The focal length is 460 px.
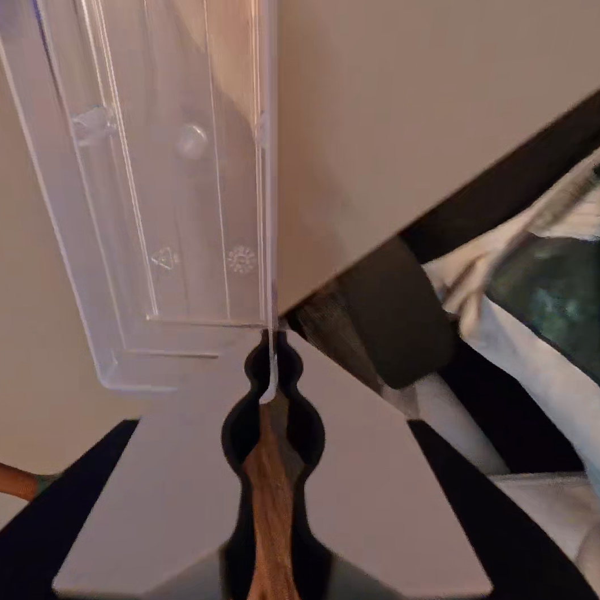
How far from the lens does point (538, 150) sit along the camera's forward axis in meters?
0.449

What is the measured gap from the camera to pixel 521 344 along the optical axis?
51.2 cm

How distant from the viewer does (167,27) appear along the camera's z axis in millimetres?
164

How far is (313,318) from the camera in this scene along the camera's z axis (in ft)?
1.654

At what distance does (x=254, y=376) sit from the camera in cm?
11.5

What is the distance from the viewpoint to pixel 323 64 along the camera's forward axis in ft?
1.031
